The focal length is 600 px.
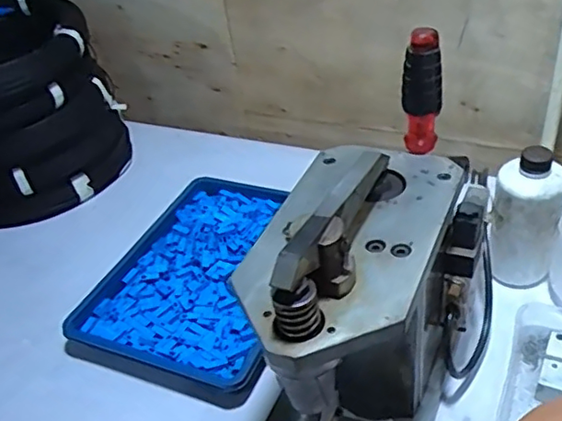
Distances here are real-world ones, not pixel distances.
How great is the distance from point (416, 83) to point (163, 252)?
412mm

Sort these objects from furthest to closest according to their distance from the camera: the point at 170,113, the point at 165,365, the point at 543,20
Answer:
the point at 170,113 > the point at 543,20 > the point at 165,365

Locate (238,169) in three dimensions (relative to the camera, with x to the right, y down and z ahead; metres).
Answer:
(-0.070, -0.067, 1.018)

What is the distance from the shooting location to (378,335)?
0.388 metres

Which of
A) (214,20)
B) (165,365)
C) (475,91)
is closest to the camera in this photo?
(165,365)

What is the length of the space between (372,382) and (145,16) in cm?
78.6

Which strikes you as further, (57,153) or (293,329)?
(57,153)

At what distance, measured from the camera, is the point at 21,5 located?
93.6 cm

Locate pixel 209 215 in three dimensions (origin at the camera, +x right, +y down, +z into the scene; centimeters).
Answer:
(-9.7, 0.8, 81.7)

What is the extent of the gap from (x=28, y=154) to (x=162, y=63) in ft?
1.235

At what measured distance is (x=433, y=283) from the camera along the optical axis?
0.536 metres

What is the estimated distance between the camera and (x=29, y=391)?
0.652m

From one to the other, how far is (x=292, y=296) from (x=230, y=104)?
82.1 centimetres

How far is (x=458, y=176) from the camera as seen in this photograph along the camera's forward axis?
0.511 metres

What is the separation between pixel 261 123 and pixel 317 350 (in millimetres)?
825

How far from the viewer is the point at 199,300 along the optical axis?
715mm

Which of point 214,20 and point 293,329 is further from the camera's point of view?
point 214,20

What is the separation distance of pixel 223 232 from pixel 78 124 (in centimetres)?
26.7

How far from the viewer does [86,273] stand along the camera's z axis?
2.476ft

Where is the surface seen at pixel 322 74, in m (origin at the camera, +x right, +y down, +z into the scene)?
(0.069, -0.218, 0.995)

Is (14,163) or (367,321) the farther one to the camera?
(14,163)

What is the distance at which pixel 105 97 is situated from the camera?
2.999ft

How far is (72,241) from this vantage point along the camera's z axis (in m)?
0.851
